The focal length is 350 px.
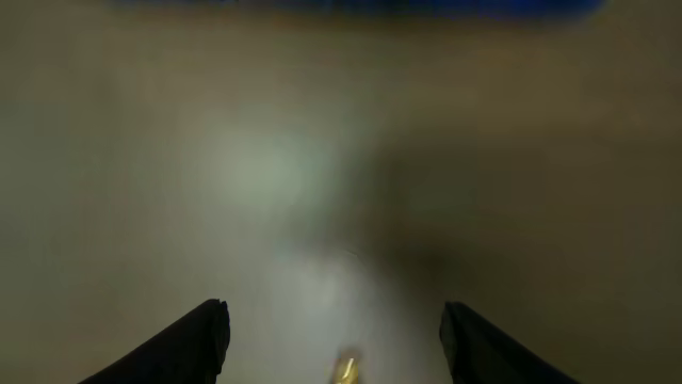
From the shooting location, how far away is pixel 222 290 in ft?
0.748

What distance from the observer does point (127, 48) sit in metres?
0.231

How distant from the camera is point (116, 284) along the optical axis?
0.232 m

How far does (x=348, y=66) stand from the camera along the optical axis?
223mm

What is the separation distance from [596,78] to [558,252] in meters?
0.110

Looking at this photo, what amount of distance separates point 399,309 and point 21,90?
29.2 centimetres

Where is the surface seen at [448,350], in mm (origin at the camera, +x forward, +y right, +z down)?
(98, 31, 44)

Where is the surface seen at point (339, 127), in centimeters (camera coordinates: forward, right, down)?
(22.3, 0.0, -4.3)

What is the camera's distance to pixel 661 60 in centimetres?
21.2

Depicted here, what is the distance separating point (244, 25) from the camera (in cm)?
22.6

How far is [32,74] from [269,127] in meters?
0.167

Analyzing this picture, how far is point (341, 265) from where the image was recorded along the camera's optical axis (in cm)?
22.3

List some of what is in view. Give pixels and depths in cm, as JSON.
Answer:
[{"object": "gold candy", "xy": [345, 370], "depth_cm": 22.3}]

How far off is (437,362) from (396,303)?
4.5 cm

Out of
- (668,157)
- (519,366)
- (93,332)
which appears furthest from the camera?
(93,332)

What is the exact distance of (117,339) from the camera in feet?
0.762

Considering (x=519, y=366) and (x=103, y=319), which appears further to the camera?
(x=103, y=319)

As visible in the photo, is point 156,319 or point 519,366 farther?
point 156,319
